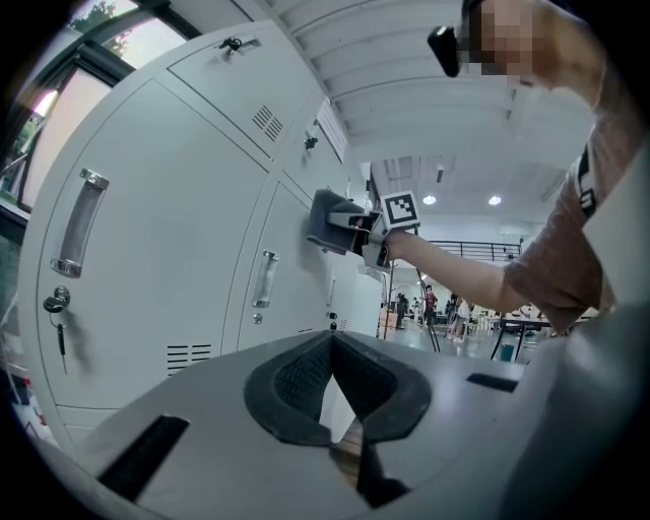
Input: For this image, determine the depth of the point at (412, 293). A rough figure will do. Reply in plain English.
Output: Approximately 515 cm.
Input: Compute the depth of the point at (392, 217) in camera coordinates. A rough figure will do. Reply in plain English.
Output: About 27 cm.
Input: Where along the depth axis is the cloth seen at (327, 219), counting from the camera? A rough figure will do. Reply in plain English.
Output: 34 cm.
